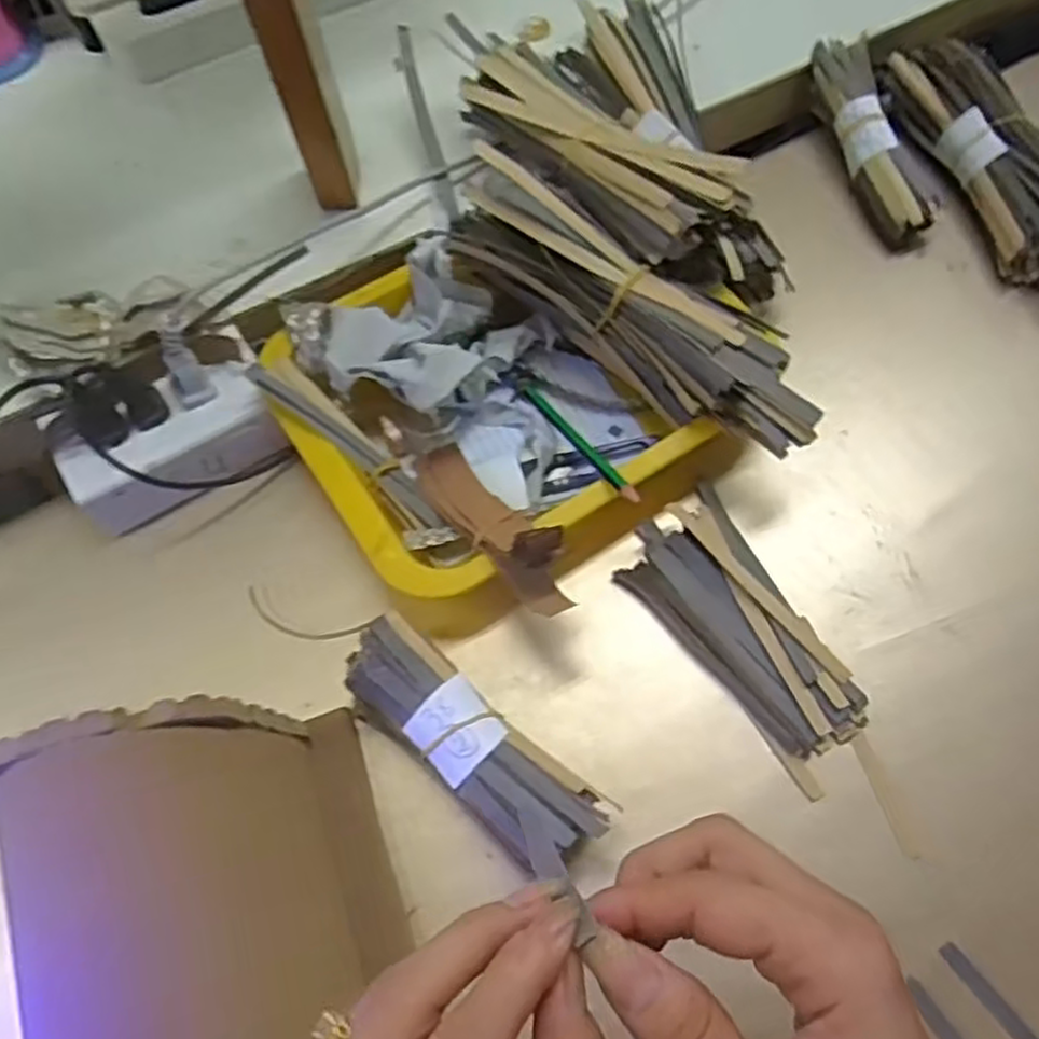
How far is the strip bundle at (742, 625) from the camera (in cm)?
45.2
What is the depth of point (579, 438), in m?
0.464
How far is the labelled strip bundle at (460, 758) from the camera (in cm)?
42.1
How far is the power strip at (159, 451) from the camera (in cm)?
48.6
